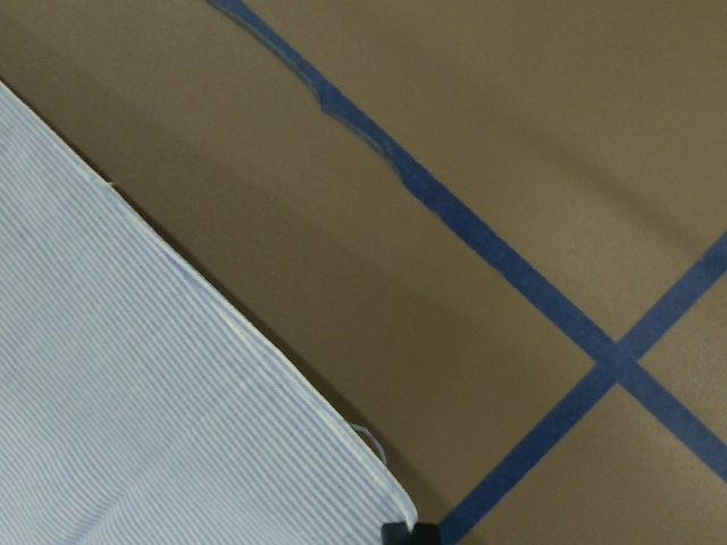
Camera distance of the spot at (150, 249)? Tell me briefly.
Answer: The estimated depth of the spot at (150, 249) from the camera is 19.9cm.
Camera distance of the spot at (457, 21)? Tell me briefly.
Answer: The estimated depth of the spot at (457, 21) from the camera is 18.9cm.
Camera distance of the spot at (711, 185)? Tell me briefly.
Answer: The estimated depth of the spot at (711, 185) from the camera is 18.6cm.
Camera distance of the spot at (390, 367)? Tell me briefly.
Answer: The estimated depth of the spot at (390, 367) from the camera is 19.7cm.
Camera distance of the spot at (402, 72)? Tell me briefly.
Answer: The estimated depth of the spot at (402, 72) from the camera is 19.2cm.
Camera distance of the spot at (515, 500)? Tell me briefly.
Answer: The estimated depth of the spot at (515, 500) from the camera is 19.7cm.
